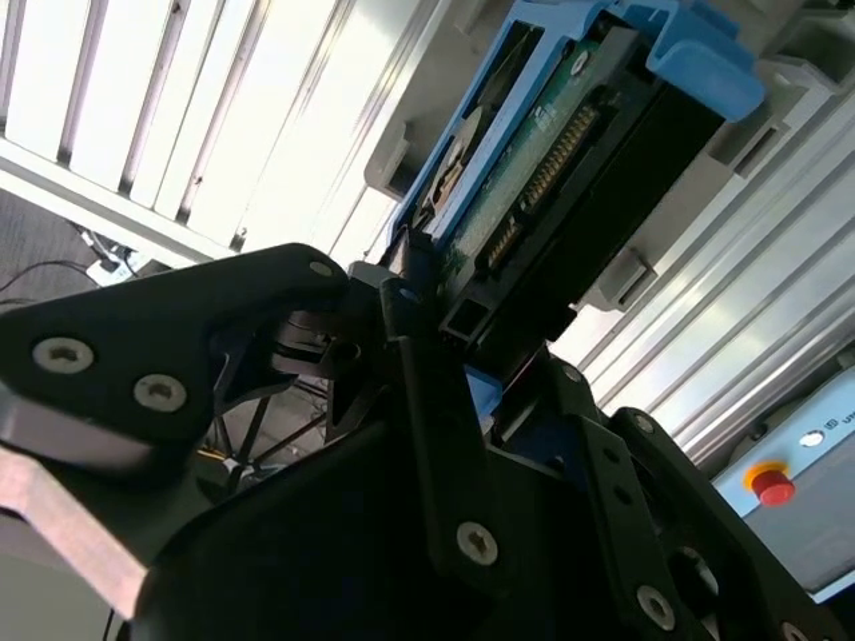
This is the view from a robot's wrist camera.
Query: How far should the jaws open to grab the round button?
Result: Approx. 0.027 meters
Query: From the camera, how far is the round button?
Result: Approx. 0.423 meters
